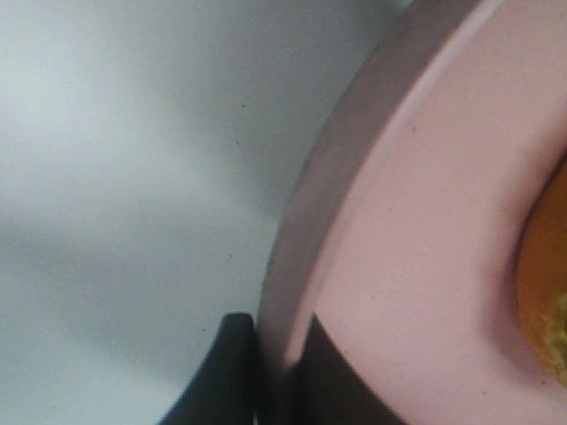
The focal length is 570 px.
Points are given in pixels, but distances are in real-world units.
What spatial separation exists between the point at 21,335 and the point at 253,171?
0.12 meters

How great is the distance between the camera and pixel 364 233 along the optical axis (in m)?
0.13

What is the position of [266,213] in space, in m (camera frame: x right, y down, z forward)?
(-0.008, 0.000, 0.272)

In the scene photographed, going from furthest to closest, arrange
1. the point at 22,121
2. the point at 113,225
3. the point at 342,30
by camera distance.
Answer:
the point at 342,30 → the point at 113,225 → the point at 22,121

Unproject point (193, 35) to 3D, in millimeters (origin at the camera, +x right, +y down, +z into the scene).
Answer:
(-34, -68, 216)

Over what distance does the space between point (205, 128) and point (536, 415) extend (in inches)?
6.12

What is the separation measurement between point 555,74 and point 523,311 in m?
0.06

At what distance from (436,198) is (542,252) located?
3.7 centimetres

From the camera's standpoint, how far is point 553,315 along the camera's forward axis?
15.0 centimetres

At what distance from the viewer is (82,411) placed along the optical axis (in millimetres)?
258

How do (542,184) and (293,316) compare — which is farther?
(542,184)

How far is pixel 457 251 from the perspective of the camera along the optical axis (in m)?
0.15

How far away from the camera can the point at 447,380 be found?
6.27 inches

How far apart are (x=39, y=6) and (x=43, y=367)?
145 mm

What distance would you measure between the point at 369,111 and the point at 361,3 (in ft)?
0.60

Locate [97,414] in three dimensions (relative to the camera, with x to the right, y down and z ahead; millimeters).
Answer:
(-87, 94, 264)

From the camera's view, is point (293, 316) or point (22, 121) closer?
point (293, 316)

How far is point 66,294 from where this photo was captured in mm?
229

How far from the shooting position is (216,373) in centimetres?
9.1

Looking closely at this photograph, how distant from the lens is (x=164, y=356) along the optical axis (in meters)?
0.27

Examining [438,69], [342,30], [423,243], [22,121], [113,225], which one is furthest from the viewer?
[342,30]

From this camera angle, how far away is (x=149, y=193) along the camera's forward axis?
232 millimetres

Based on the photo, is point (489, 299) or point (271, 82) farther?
point (271, 82)
